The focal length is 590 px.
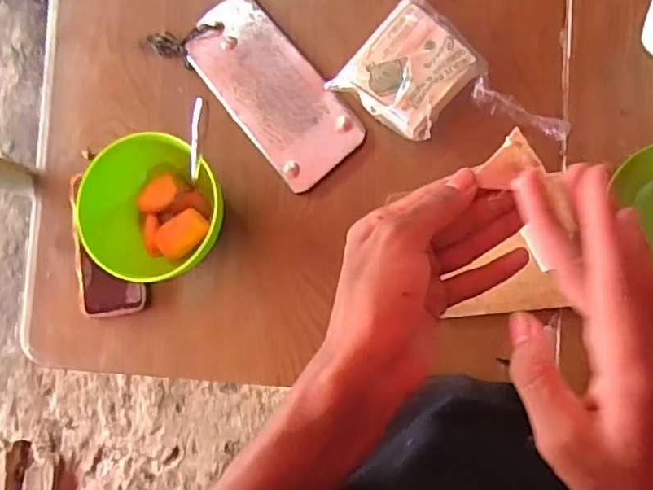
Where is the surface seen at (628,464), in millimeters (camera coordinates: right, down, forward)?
(123, 90, 233)

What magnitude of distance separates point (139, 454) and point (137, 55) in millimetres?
1069

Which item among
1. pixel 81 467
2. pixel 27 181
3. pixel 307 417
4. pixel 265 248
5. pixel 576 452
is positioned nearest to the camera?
pixel 576 452

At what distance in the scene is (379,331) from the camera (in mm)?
269

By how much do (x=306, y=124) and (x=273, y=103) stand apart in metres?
0.05

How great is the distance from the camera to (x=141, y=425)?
1460 millimetres

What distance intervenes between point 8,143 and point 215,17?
1.14 meters

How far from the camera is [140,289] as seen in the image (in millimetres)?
684

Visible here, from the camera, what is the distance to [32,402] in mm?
1506

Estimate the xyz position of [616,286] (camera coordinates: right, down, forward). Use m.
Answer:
(0.121, 0.017, 0.243)

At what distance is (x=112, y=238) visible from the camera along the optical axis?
2.110 feet

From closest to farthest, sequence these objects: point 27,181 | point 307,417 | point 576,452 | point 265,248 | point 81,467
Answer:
point 576,452
point 307,417
point 265,248
point 27,181
point 81,467

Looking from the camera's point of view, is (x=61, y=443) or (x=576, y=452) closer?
(x=576, y=452)

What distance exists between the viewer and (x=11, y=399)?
1.51 metres

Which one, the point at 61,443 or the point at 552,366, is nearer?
the point at 552,366

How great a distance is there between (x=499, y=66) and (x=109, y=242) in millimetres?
455

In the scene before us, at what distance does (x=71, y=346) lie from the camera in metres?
0.69

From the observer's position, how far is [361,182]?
65.1cm

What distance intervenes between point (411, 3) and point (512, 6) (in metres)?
0.11

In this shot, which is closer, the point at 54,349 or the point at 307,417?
the point at 307,417

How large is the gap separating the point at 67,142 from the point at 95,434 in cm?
98.9

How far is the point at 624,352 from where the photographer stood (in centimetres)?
23.6

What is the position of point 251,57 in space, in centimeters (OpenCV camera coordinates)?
(-8.5, -21.4, 69.0)
